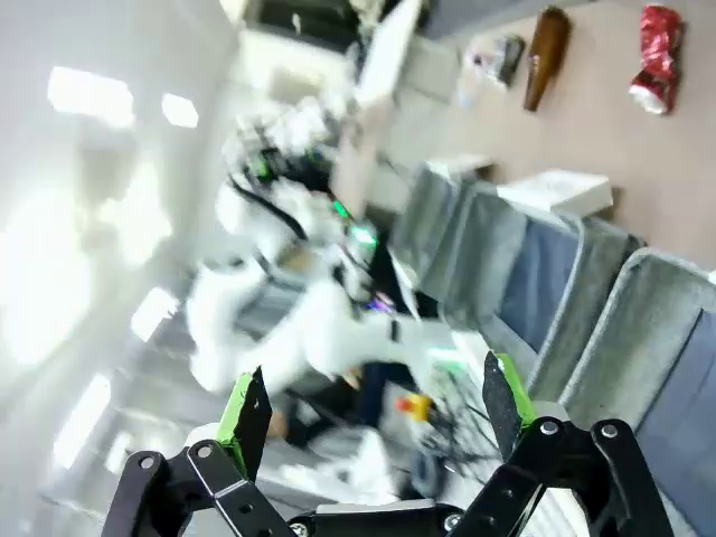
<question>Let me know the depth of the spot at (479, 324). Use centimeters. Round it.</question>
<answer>~60 cm.</answer>
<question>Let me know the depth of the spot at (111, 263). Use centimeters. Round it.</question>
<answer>~265 cm.</answer>
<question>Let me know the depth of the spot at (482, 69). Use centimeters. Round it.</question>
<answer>~81 cm.</answer>
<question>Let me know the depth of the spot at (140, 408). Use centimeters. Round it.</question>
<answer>~309 cm.</answer>
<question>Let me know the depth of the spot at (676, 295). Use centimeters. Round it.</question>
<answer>~29 cm.</answer>
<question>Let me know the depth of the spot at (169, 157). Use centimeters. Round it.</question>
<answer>~341 cm.</answer>
